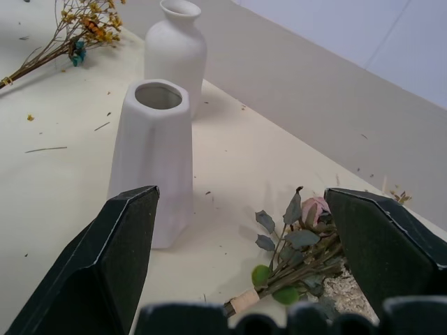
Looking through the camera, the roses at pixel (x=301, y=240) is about 0.27 meters away.
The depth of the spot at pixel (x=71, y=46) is 0.41 meters.
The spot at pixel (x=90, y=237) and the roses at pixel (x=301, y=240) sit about 0.24 meters from each other.
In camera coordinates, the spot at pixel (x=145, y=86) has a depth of 0.18 meters.
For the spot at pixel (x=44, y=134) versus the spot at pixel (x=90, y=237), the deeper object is the spot at pixel (x=44, y=134).
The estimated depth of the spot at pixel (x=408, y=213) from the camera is 0.07 meters.
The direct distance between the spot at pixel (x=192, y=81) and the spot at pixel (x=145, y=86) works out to 0.17 meters.
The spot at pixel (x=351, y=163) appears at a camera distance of 0.43 meters.
